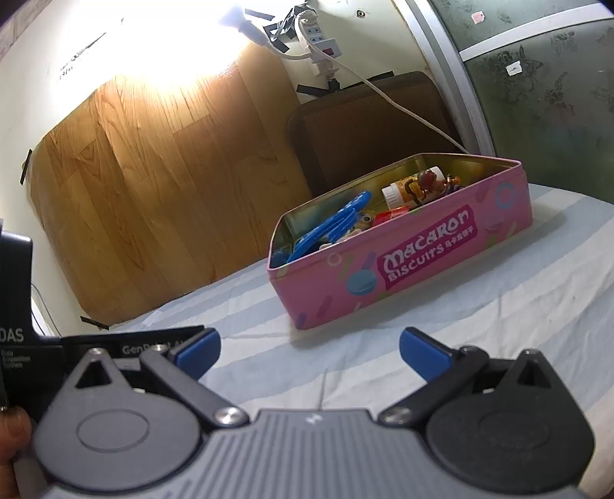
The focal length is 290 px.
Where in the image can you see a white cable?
(383,94)

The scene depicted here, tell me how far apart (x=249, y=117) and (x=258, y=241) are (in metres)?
0.26

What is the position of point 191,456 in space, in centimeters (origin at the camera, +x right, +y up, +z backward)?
(-2.3, -3.6, -4.1)

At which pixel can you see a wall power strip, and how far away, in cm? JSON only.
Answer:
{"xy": [322, 42], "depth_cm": 41.8}

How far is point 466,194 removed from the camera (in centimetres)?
22.8

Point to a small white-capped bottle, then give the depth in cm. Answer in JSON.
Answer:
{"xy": [399, 190], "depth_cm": 40.6}

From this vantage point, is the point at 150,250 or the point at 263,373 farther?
the point at 150,250

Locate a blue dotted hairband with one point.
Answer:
(326, 230)

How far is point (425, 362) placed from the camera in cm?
10.4

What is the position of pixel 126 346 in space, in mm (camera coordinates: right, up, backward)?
(-113, -49, -143)

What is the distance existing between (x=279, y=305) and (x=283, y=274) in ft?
0.32

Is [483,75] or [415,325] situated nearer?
[415,325]

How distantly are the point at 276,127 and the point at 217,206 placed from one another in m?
0.20

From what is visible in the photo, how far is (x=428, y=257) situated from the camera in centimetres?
24.7

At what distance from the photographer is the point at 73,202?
497 mm

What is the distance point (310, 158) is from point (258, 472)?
1.813 ft

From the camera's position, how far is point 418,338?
0.364ft

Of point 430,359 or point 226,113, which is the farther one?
point 226,113

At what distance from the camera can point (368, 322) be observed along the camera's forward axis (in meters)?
0.24

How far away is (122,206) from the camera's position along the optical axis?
51.9 centimetres

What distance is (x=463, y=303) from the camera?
198 mm
